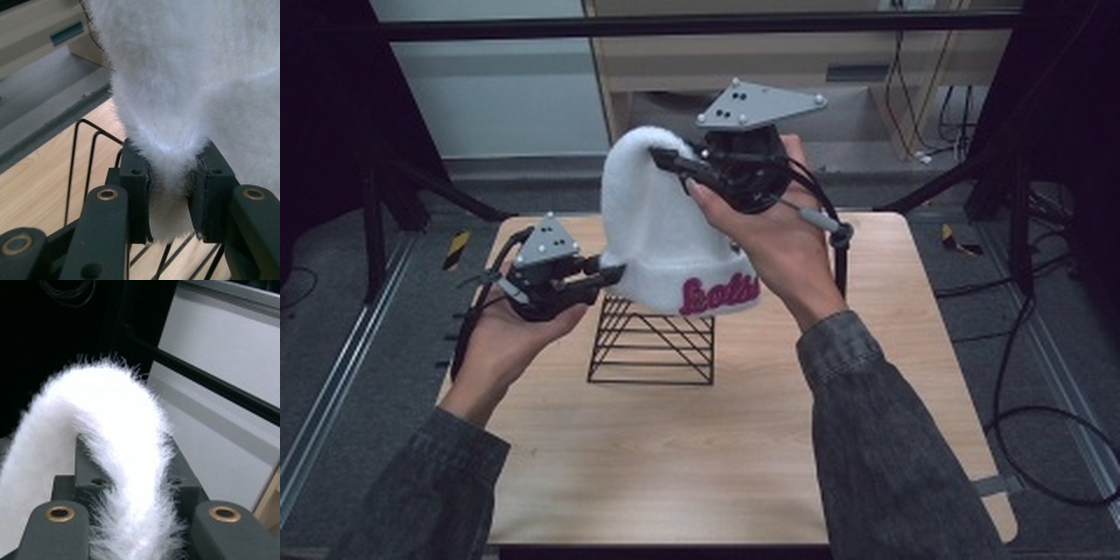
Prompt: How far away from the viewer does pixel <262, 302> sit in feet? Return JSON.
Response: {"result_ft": 4.3}

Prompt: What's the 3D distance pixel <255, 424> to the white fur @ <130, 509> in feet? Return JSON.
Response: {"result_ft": 4.6}

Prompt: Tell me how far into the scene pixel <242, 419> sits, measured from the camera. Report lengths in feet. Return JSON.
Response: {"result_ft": 4.8}

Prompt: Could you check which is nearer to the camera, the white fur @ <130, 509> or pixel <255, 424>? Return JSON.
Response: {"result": "white fur @ <130, 509>"}

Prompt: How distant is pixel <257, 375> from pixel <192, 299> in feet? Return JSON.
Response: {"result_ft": 1.3}

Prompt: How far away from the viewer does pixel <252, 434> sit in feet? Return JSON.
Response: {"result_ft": 4.7}

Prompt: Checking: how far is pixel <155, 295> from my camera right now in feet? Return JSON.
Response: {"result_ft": 4.3}

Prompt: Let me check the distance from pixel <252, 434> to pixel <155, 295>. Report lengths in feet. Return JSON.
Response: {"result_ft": 2.1}

